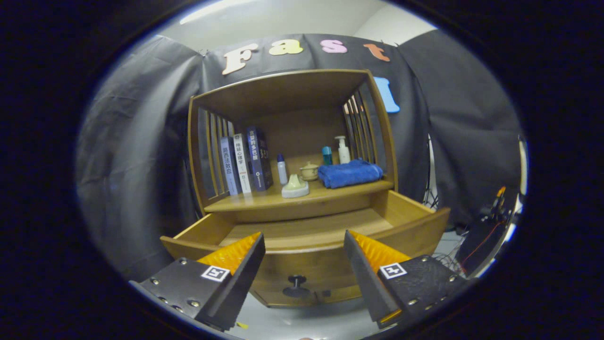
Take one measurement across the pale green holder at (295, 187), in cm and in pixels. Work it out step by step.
True size ≈ 6.8 cm
Edge pixels: (283, 186), (308, 186)
Size in pixels = 308 - 283 = 25 px
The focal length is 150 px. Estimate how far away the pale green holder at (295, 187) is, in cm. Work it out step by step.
Depth = focal length × true size / size in pixels = 150 × 6.8 / 25 = 40.8 cm
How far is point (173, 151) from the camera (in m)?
0.532
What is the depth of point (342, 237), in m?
0.349
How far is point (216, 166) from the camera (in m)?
0.481
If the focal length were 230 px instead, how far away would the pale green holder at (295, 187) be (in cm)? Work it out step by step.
Depth = focal length × true size / size in pixels = 230 × 6.8 / 25 = 62.6 cm
